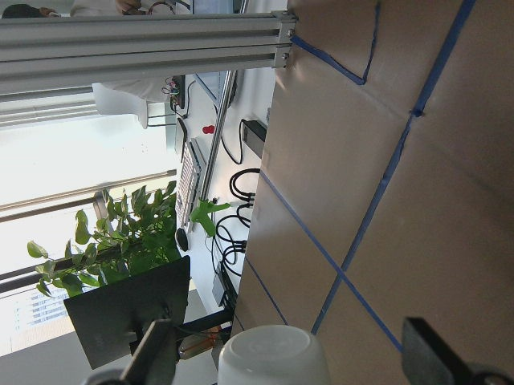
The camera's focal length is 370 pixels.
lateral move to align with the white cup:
Left by 0.4 cm.
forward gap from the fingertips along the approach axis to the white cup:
2.9 cm.
